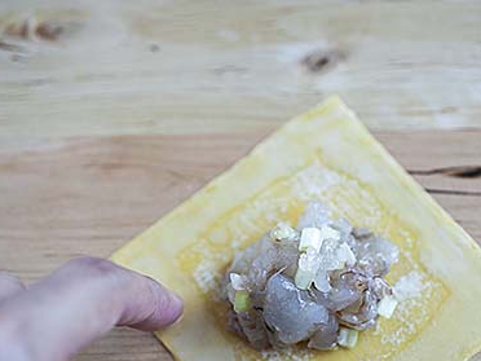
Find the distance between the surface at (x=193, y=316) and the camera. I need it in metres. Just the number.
0.321
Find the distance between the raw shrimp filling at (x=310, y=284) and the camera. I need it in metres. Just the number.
0.297
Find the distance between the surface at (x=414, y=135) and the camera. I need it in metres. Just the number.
0.344
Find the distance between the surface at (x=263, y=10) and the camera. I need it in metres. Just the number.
0.369
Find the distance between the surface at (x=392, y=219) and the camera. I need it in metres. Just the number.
0.328
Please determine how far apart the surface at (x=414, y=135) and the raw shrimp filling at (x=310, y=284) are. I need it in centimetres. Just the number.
7.4
